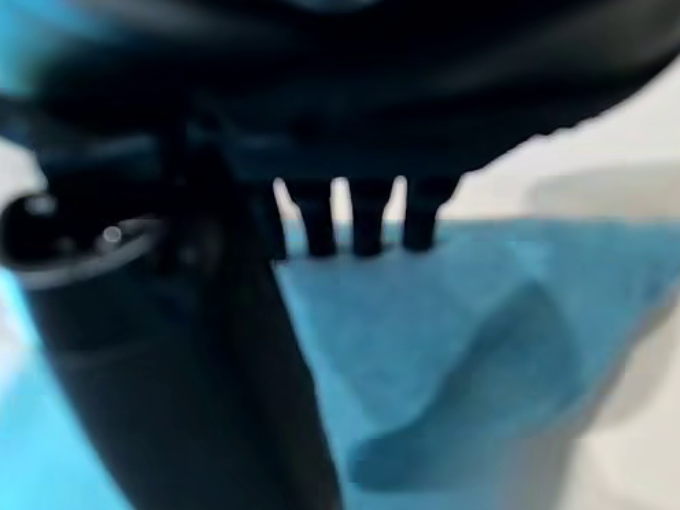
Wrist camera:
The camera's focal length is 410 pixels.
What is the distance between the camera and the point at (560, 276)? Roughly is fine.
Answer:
19 cm
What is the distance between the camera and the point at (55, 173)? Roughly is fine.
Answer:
6 cm
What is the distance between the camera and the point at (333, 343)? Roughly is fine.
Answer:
18 cm
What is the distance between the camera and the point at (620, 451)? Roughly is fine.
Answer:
20 cm
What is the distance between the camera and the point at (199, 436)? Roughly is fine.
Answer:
7 cm
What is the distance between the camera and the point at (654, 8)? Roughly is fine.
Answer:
5 cm
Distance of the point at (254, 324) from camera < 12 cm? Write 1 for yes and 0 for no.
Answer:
1
